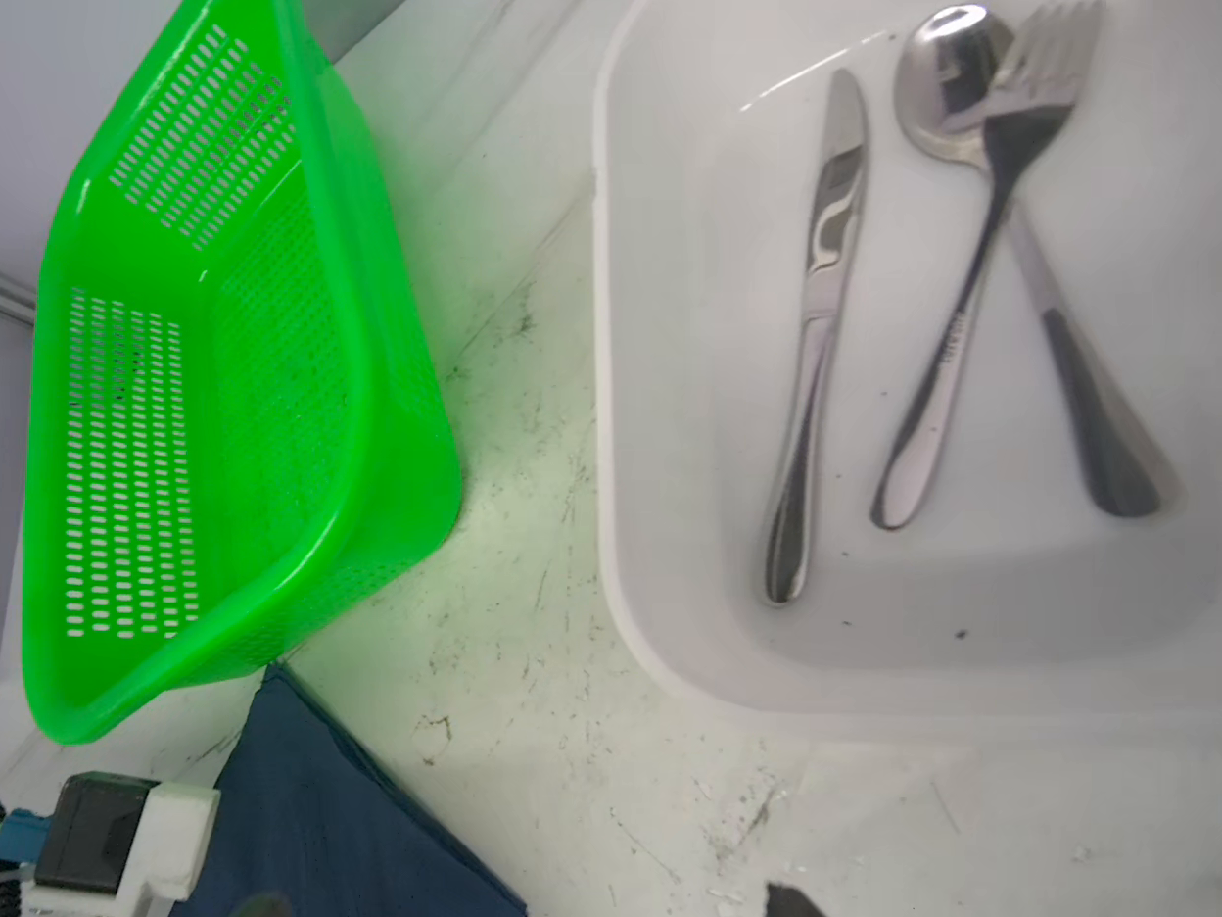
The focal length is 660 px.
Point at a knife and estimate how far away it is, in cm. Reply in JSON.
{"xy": [843, 139], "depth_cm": 24.1}
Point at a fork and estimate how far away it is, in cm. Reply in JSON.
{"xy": [1039, 78], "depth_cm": 20.7}
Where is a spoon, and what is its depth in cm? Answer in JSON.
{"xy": [954, 49], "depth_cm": 22.4}
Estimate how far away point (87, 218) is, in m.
0.450
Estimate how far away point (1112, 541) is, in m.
0.178
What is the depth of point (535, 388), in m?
0.307
